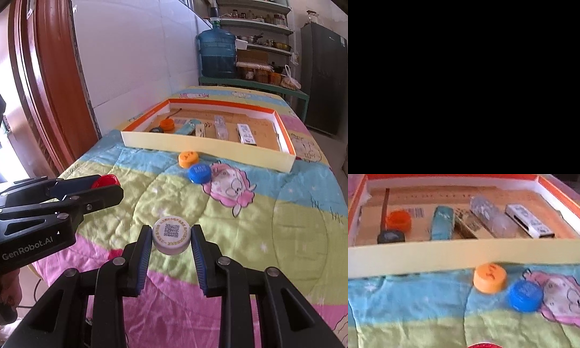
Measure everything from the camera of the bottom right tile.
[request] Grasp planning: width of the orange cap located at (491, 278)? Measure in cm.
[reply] 3.0 centimetres
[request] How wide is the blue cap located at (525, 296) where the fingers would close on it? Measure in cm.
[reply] 3.1 centimetres
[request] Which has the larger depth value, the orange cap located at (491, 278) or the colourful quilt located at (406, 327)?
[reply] the orange cap
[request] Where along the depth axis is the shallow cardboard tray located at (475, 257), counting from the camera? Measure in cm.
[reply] 24.8 centimetres
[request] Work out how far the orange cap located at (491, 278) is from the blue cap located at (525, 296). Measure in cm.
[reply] 3.5 centimetres
